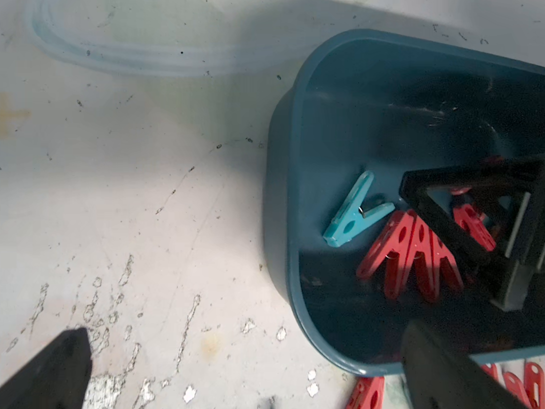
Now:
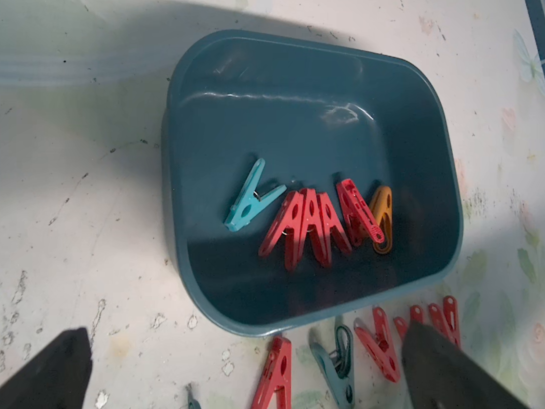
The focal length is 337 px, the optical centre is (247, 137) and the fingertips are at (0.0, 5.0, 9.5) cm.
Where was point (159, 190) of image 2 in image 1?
[261, 192]
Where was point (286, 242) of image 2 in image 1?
[388, 266]
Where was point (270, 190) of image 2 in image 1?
[375, 206]
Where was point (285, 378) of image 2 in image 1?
out of view
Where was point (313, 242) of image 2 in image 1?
[420, 271]
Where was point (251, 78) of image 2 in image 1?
[370, 82]
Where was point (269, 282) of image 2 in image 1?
[365, 307]
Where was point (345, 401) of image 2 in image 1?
out of view
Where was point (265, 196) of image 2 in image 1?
[370, 213]
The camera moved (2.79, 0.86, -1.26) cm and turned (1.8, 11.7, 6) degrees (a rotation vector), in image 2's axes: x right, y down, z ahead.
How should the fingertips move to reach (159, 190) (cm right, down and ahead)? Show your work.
Same point in image 1: (261, 192)
Lens distortion: small
With the camera's turn undone = (261, 192) rotated by (-1.8, -11.7, -6) degrees = (198, 205)
Disparity in x = 198 − 159 = 39 px
Pixels from centre = 198 − 247 = -49 px
Depth = (focal length × move right − pixels from centre × move ahead) / disparity = (337 × 2.79 − (-49) × (-1.26)) / 39 = (940.23 − 61.74) / 39 = 878.49 / 39 = 22.5 cm
Right of the camera ≈ -5.8 cm
Down from the camera ≈ 3.3 cm
From the fingertips = (right, down, depth) − fingertips = (-5.8, 3.3, 22.5) − (0.0, 5.0, 9.5) = (-5.8, -1.7, 13.0) cm
Is that point where the fingertips would close? no
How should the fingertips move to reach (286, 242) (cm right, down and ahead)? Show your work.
Same point in image 1: (388, 266)
Lens distortion: small
With the camera's turn undone = (388, 266) rotated by (-1.8, -11.7, -6) degrees = (326, 258)
Disparity in x = 326 − 286 = 40 px
Pixels from centre = 326 − 247 = 79 px
Depth = (focal length × move right − pixels from centre × move ahead) / disparity = (337 × 2.79 − 79 × (-1.26)) / 40 = (940.23 − (-99.54)) / 40 = 1039.77 / 40 = 26.0 cm
Right of the camera ≈ 3.1 cm
Down from the camera ≈ 7.6 cm
From the fingertips = (right, down, depth) − fingertips = (3.1, 7.6, 26.0) − (0.0, 5.0, 9.5) = (3.1, 2.6, 16.5) cm
Is that point where the fingertips would close? no
